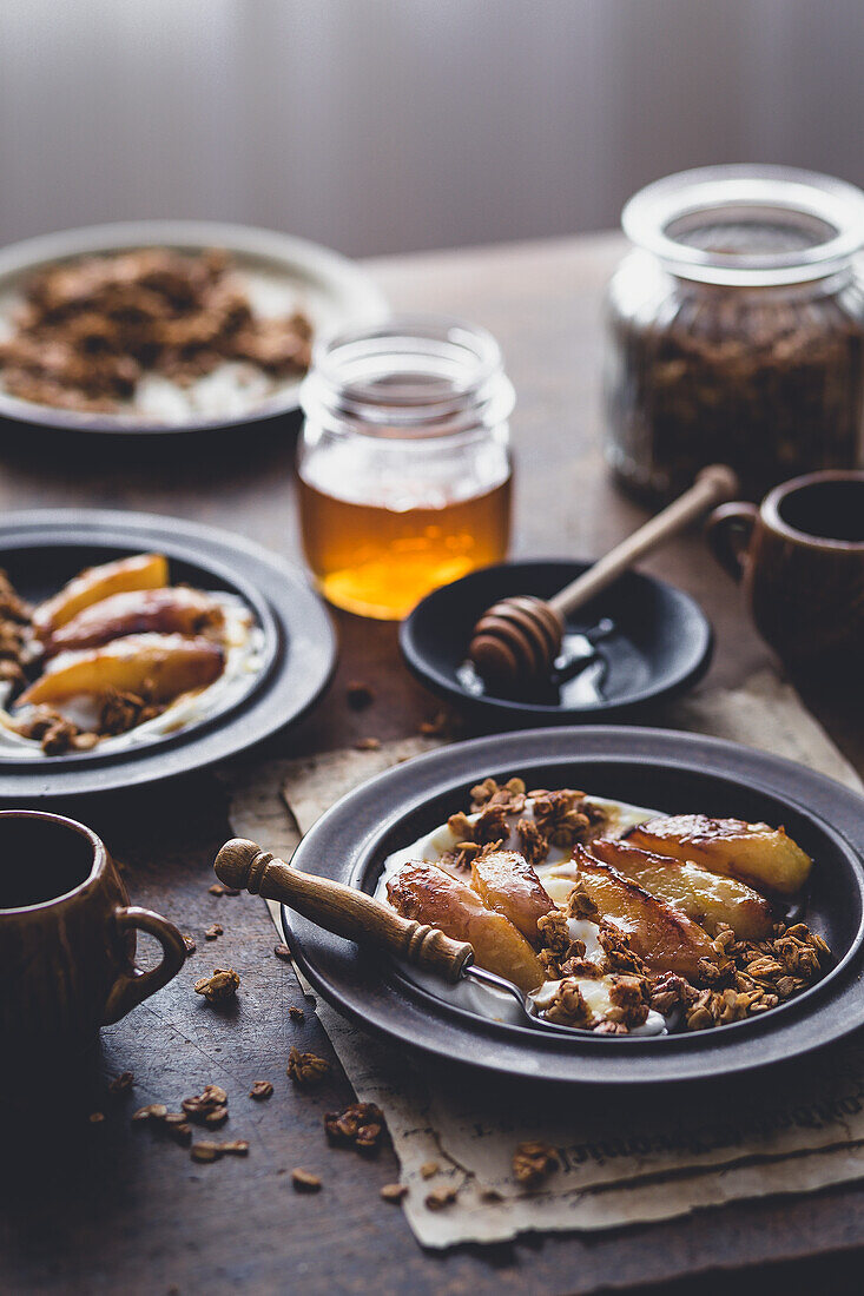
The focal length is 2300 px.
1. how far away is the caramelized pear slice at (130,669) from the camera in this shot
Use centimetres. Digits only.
77.7
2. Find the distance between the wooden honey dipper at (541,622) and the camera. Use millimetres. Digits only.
805
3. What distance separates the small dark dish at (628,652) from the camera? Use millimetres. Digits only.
833
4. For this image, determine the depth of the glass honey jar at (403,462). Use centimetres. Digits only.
85.7
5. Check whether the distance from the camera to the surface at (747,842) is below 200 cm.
yes
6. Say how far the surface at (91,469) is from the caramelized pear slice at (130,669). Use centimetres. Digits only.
22.4
